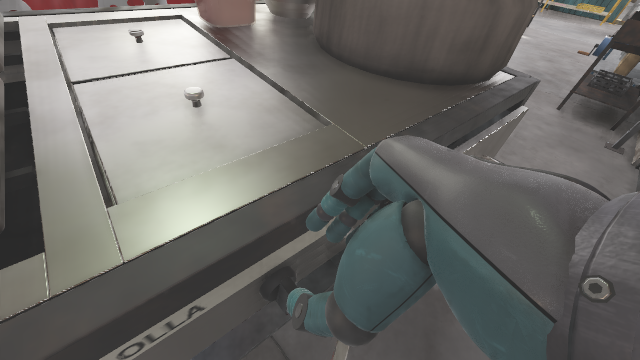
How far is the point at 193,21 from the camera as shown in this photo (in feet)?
1.96

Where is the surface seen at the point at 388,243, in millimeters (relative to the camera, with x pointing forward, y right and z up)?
(80, 21, -20)

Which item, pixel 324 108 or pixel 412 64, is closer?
pixel 324 108

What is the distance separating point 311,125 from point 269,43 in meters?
0.30

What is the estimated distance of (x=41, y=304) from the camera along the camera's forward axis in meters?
0.16

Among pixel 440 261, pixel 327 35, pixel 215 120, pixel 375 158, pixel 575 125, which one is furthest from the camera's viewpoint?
pixel 575 125

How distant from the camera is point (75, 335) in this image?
0.15 m

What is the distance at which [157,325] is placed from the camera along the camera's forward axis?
19.1cm

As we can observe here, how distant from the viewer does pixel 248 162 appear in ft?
0.88

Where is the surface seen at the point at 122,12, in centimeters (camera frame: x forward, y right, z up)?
(59.6, -45.4, 38.5)

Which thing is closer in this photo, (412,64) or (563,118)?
(412,64)

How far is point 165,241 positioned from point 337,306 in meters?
0.16

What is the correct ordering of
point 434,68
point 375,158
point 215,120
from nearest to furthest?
point 375,158
point 215,120
point 434,68

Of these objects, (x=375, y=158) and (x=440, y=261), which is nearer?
(x=440, y=261)

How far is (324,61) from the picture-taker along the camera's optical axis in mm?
495

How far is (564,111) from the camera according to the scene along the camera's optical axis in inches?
110.29

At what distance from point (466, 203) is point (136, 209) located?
242 mm

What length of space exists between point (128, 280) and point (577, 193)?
0.738 feet

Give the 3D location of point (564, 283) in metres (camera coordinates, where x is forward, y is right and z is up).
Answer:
(0.044, 0.042, -0.018)

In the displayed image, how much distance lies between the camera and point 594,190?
0.195 ft

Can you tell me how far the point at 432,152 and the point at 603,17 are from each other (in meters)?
11.90

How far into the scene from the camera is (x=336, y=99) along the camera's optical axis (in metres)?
0.39

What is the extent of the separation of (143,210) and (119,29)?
1.754ft
